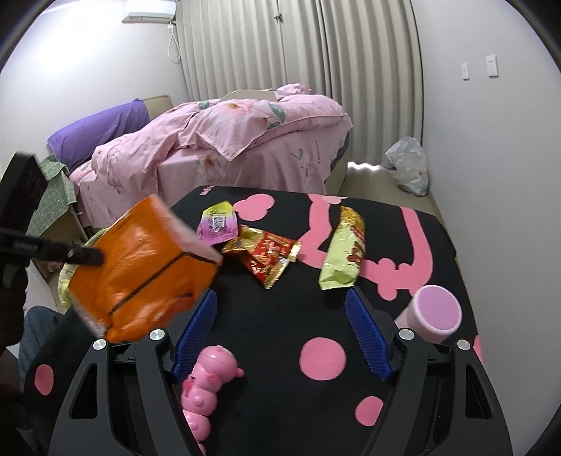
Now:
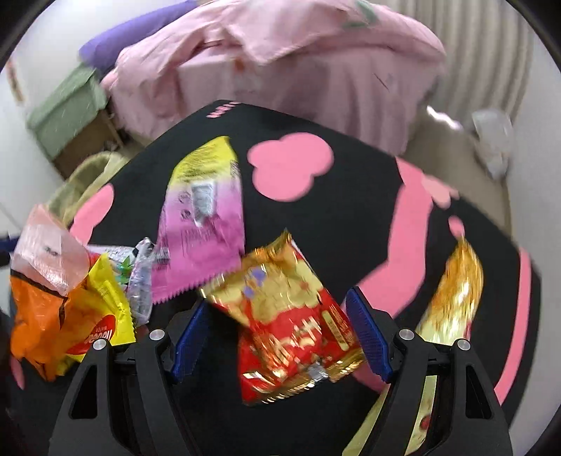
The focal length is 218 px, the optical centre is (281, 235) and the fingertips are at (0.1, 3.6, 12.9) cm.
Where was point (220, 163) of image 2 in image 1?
[227, 210]
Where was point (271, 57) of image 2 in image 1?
[234, 155]
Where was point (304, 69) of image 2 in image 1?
[249, 159]
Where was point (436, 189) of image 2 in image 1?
[332, 199]
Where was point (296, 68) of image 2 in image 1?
[245, 159]
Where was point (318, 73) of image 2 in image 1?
[257, 160]
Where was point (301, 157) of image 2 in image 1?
[258, 204]
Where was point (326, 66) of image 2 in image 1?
[261, 155]
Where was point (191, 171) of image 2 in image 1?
[213, 212]
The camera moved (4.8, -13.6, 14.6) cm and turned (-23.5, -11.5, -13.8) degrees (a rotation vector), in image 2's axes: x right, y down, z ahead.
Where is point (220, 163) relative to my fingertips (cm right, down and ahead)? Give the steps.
In image 1: (227, 210)
Lens distortion: small
With the camera's turn undone = (227, 210) rotated by (23.5, 11.5, 13.8) degrees = (287, 103)
Parallax in x = 287 - 220 = 67 px
Pixels from centre = 287 - 281 = 6 px
Depth = (focal length * move right - pixels from centre * move ahead) / parallax = (218 * 4.8 - 6 * 14.6) / 67 = (1046.4 - 87.6) / 67 = 958.8 / 67 = 14.3 cm
Right of the camera: about -4.3 cm
Down from the camera: about -5.2 cm
From the fingertips = (right, down, depth) - fingertips = (-4.3, -5.2, 14.3) - (0.1, 3.6, 12.9) = (-4.4, -8.8, 1.4) cm
Would the fingertips close on that exact spot? no
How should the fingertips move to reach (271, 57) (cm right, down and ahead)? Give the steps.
In image 1: (234, 155)
Lens distortion: large, but it mostly cancels out here
With the camera's turn undone = (234, 155) rotated by (23.5, 11.5, 13.8) degrees = (310, 24)
Parallax in x = 310 - 271 = 39 px
Pixels from centre = 310 - 281 = 29 px
Depth = (focal length * move right - pixels from centre * move ahead) / parallax = (218 * 4.8 - 29 * 14.6) / 39 = (1046.4 - 423.4) / 39 = 623 / 39 = 16.0 cm
Right of the camera: about -1.0 cm
Down from the camera: about -17.6 cm
From the fingertips = (right, down, depth) - fingertips = (-1.0, -17.6, 16.0) - (0.1, 3.6, 12.9) = (-1.1, -21.2, 3.1) cm
Would the fingertips close on that exact spot? no
